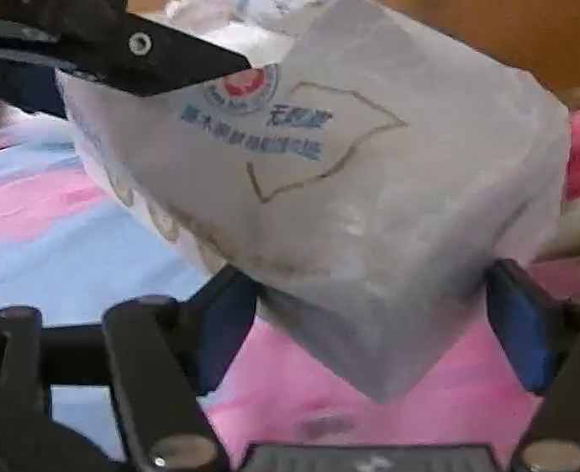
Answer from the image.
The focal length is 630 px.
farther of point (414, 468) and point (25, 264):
Point (25, 264).
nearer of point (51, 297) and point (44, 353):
Point (44, 353).
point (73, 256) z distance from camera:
361mm.
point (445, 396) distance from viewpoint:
231mm.
